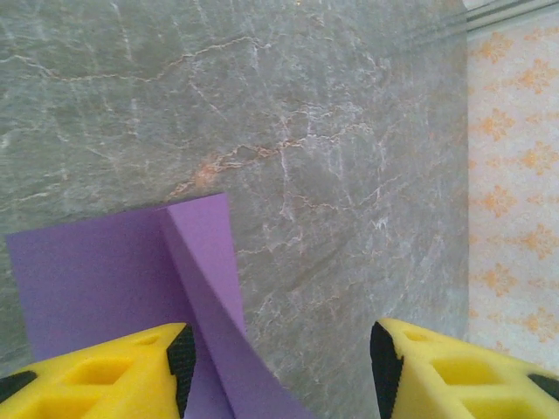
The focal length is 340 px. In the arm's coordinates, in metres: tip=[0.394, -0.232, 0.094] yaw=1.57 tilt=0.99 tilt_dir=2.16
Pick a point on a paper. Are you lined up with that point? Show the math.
Paper: pixel (100, 279)
Going straight down, the gripper lands at: (137, 299)
Gap right in the image ≈ -0.015 m
Gap up in the image ≈ 0.010 m
Image right, in the arm's axes = (cos(yaw), sin(yaw)) = (cos(1.57), sin(1.57)) = (0.001, 1.000)
Image up, in the arm's axes = (-sin(yaw), cos(yaw)) = (-1.000, 0.001)
Move = gap right × image right + gap up × image up = -0.015 × (0.001, 1.000) + 0.010 × (-1.000, 0.001) = (-0.010, -0.015) m
Target = tip + move = (0.394, -0.232) + (-0.010, -0.015) = (0.384, -0.247) m
Length of the move = √((-0.010)² + (-0.015)²) = 0.018 m
Lined up (within 0.02 m)? 0.018 < 0.02, so yes
